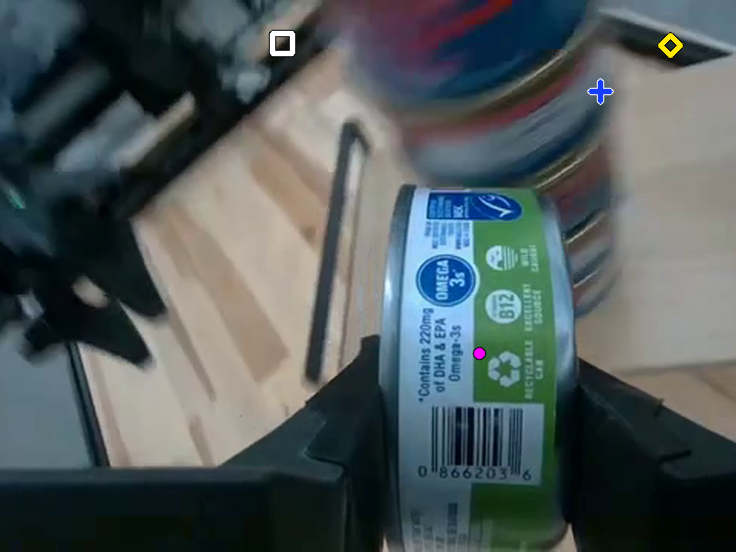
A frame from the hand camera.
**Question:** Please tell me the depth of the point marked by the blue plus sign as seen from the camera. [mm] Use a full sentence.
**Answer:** Along the camera's viewing axis, the point marked by the blue plus sign is 154 millimeters out.

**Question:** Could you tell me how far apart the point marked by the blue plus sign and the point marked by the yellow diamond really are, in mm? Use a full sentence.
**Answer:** The distance from the point marked by the blue plus sign to the point marked by the yellow diamond is 446 millimeters.

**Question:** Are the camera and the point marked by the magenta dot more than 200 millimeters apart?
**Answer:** no

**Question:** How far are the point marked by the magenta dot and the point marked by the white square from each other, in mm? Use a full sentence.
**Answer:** The distance of the point marked by the magenta dot from the point marked by the white square is about 852 millimeters.

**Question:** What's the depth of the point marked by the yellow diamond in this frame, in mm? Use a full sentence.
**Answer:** By my estimate, the point marked by the yellow diamond is 483 millimeters from the camera.

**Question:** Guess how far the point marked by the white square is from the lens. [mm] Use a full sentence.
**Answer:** Seen from the camera, the point marked by the white square lies at a depth of 823 millimeters.

